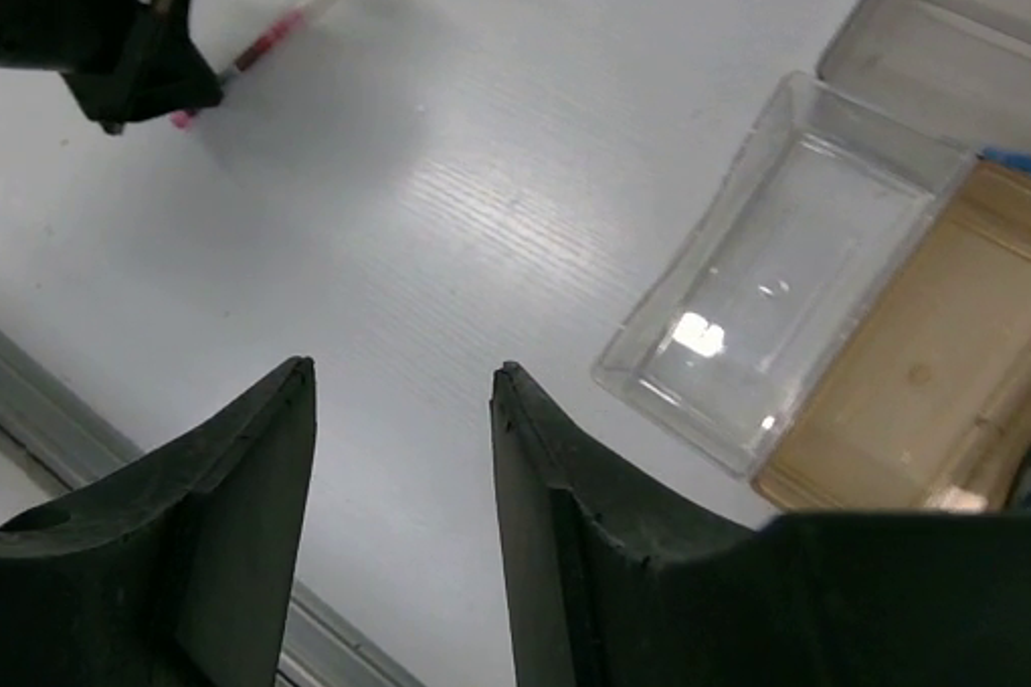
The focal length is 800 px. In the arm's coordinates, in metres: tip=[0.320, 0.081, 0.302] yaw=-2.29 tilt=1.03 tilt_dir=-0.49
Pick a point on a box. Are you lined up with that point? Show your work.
Box: at (779, 271)
Going straight down, the gripper lands at: (617, 373)
Gap right in the picture ≈ 0.081 m
Gap up in the picture ≈ 0.050 m
Picture right, in the arm's axes = (cos(yaw), sin(yaw)) = (cos(-2.29), sin(-2.29)) = (-0.659, -0.752)
Picture up, in the arm's axes = (-sin(yaw), cos(yaw)) = (0.752, -0.659)
Move = gap right × picture right + gap up × picture up = 0.081 × (-0.659, -0.752) + 0.050 × (0.752, -0.659) = (-0.016, -0.094) m
Target = tip + move = (0.320, 0.081) + (-0.016, -0.094) = (0.304, -0.013) m
Length of the move = √((-0.016)² + (-0.094)²) = 0.095 m
Lined up (within 0.02 m)? 0.095 ≥ 0.02, so no
